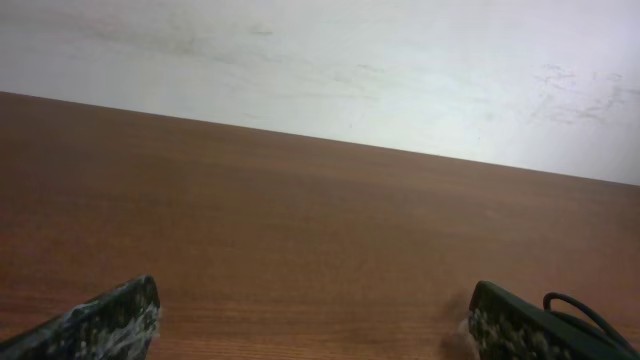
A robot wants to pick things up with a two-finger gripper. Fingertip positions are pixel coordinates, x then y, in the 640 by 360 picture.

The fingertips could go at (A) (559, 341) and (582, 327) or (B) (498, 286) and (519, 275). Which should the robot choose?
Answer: A

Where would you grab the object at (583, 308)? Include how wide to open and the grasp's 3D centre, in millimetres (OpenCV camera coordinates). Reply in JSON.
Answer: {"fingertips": [[540, 310], [577, 320]], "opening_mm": 32, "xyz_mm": [211, 119, 284]}

